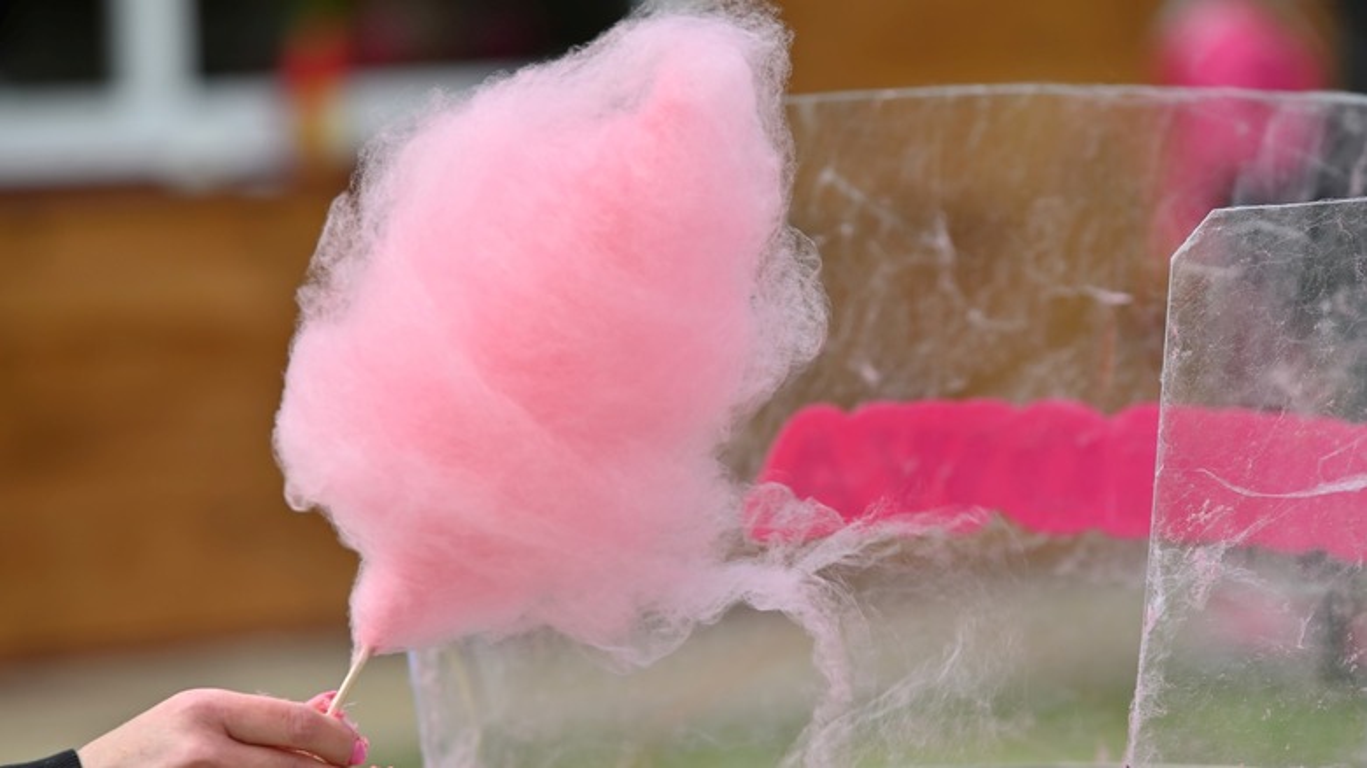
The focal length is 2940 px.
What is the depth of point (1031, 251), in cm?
169.2
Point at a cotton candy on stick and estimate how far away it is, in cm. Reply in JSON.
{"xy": [554, 339], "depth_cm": 139.1}
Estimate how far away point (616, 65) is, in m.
1.421
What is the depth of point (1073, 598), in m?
1.685
